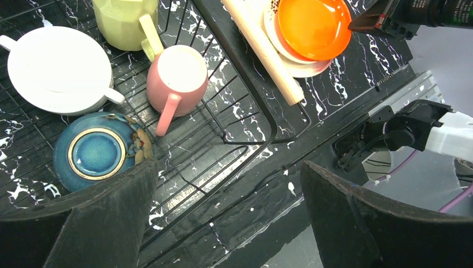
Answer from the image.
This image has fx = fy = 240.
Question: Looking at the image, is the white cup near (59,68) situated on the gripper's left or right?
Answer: left

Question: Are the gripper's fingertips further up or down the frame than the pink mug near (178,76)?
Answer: down

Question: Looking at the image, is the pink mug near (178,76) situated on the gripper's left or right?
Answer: left

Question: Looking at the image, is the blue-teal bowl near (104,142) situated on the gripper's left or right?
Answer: left

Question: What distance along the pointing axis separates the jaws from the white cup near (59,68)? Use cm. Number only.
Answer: 16.2

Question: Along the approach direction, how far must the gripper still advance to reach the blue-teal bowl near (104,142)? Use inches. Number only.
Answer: 3.6

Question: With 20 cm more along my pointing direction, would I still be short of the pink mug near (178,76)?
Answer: no

